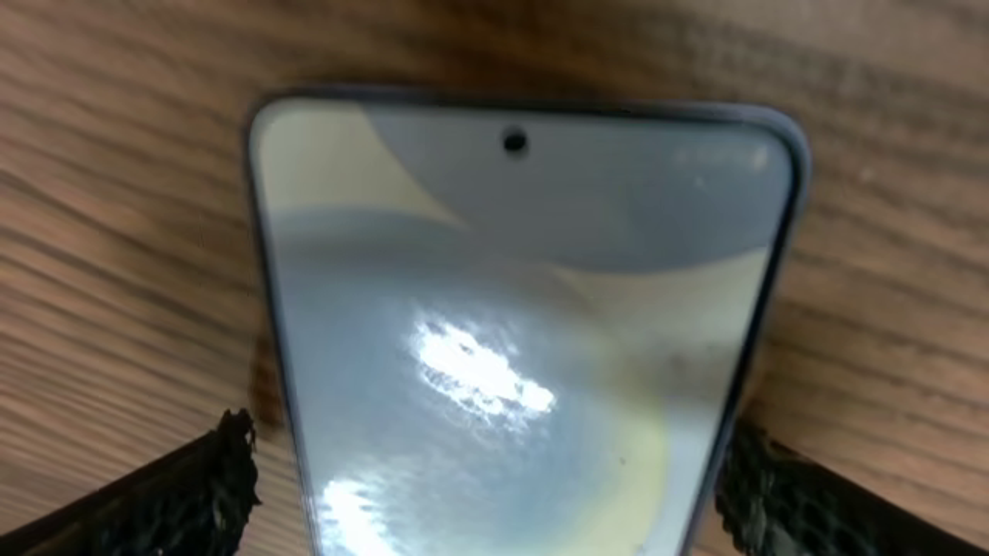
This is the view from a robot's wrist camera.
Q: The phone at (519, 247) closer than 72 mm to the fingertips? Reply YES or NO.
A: YES
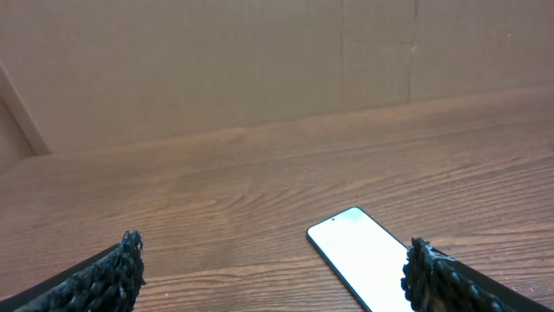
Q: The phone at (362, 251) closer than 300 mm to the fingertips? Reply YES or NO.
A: YES
